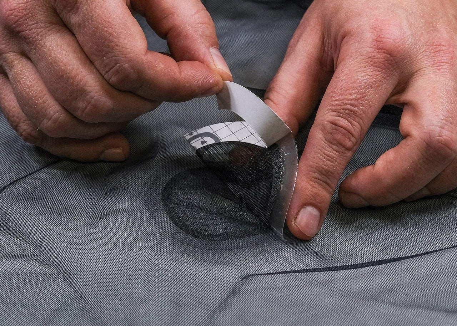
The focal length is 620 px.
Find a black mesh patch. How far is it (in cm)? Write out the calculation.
Pixel: (208, 207)
Endpoints: (166, 185), (264, 233)
Size in pixels = sqrt((264 - 166)**2 + (233 - 185)**2) = 109 px
Physical size ~ 4.8 cm
Depth = focal length * physical size / size in pixels = 620 * 4.8 / 109 = 27.3 cm
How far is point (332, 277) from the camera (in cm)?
25.4
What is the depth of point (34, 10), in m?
0.261
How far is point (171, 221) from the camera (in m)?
0.270
